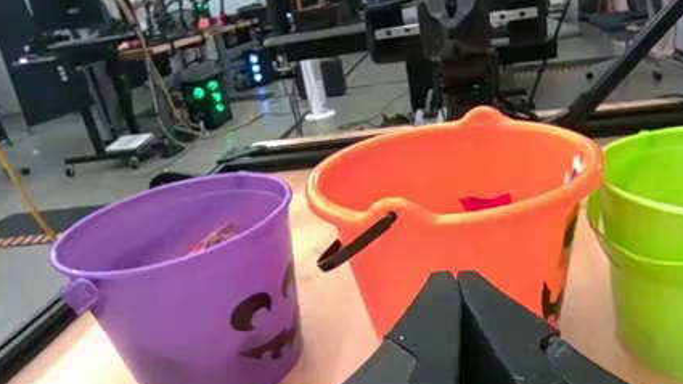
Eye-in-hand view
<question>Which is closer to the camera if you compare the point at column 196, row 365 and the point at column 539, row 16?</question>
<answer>The point at column 196, row 365</answer>
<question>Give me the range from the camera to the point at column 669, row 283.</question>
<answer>~25.2 centimetres</answer>
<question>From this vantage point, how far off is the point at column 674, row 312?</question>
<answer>~26.1 centimetres</answer>
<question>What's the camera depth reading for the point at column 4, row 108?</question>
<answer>~502.5 centimetres</answer>
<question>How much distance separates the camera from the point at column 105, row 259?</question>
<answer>~38.4 centimetres</answer>
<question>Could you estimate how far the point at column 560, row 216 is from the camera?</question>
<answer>~24.6 centimetres</answer>
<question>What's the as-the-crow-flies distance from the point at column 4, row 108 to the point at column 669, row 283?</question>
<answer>~575.2 centimetres</answer>
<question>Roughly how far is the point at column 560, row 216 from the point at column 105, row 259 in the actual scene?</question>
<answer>~30.6 centimetres</answer>
